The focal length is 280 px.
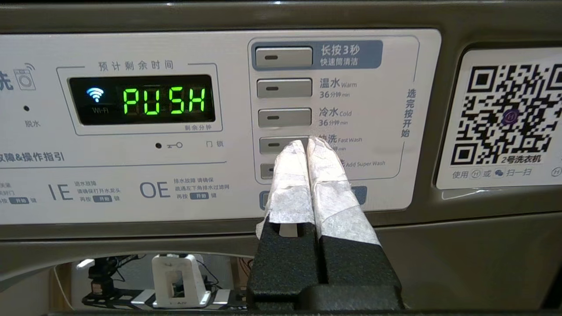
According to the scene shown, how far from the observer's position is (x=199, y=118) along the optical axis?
161 millimetres

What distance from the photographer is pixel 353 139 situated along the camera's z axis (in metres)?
0.172

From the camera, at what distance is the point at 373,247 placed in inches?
2.95

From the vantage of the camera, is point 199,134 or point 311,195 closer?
point 311,195

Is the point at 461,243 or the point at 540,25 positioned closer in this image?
the point at 540,25

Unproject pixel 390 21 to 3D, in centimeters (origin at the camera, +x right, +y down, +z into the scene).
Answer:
(5.4, -7.1, 14.7)

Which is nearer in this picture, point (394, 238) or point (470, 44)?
point (470, 44)

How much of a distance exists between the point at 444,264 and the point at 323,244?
0.642 feet

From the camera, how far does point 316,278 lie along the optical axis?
6.8 cm

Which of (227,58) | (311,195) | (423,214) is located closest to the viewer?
(311,195)

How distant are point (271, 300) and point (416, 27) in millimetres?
150

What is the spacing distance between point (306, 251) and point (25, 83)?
171 millimetres

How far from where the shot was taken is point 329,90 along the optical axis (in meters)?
0.159

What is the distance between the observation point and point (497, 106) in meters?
0.178

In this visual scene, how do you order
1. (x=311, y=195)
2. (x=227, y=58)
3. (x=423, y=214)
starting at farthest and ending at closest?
(x=423, y=214)
(x=227, y=58)
(x=311, y=195)

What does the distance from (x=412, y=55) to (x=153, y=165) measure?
0.159 meters

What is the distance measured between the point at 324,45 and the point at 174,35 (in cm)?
7.6

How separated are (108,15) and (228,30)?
58mm

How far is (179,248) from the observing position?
0.634 ft

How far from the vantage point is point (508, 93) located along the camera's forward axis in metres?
0.175

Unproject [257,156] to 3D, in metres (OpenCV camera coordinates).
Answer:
(-0.016, -0.002, 0.171)

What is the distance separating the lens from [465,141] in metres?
0.186

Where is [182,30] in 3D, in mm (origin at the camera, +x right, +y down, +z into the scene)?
(-50, -64, 142)
